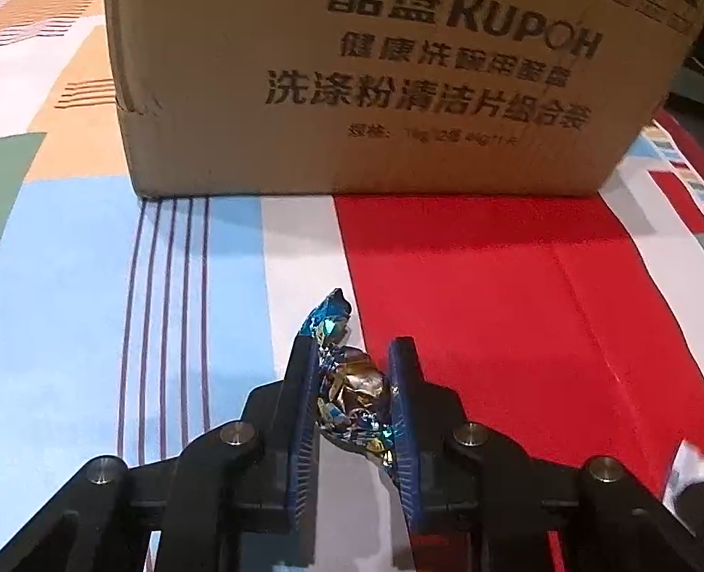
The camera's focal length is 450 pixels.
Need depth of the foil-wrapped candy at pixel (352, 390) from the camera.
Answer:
The foil-wrapped candy at pixel (352, 390) has a depth from the camera of 116 millimetres.
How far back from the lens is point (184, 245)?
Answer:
From the viewpoint of this photo, point (184, 245) is 156 millimetres away.
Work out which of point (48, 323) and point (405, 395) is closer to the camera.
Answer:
In the comparison between point (48, 323) and point (405, 395), the closer to the camera is point (405, 395).
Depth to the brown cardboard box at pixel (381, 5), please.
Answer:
The estimated depth of the brown cardboard box at pixel (381, 5) from the camera is 112 millimetres.
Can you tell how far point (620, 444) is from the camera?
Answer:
Measured from the camera, point (620, 444) is 138 millimetres away.
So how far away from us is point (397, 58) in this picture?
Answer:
From the lens, point (397, 58) is about 129 millimetres away.
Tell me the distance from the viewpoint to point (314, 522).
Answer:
Point (314, 522) appears at a camera distance of 112 millimetres.
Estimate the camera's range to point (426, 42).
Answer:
The distance between the lens and point (426, 42) is 125 millimetres.
